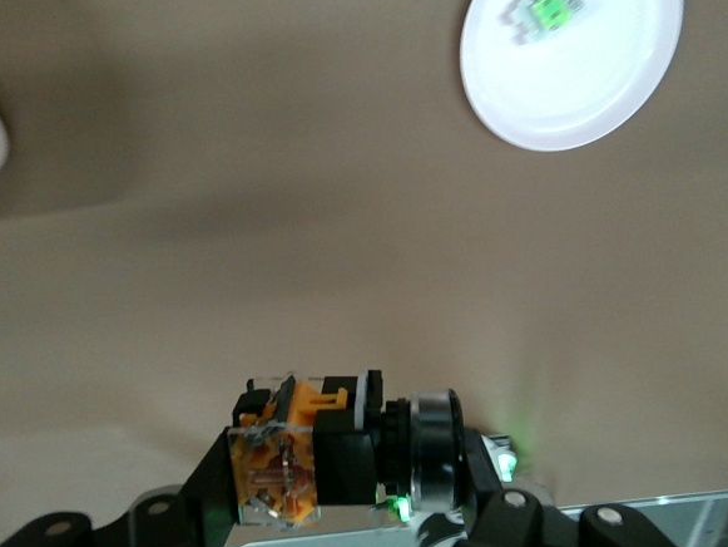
Question: Find the distance between the spot at column 239, row 506 and the camera. (in cm) Digits only.
Answer: 14.2

Question: Could you estimate how far the orange switch at pixel column 283, row 452 is from the camera, in cm? Digits only.
Answer: 13.5

Question: Depth estimate for the spot at column 534, row 274, please. (in cm) Digits only.
Answer: 54.4

Question: Which one is deeper in the image, the spot at column 678, row 95 or the spot at column 222, row 275?
Answer: spot at column 222, row 275

Question: How far away does the spot at column 457, row 316 sit from the point where this was shot, in cm? Digits only.
Answer: 57.7

Question: distance camera the spot at column 471, row 360
(in cm) Digits only.
Answer: 61.4

Question: From where this photo was taken, how far away is the spot at column 455, row 390, in cm? Digits only.
Answer: 64.2

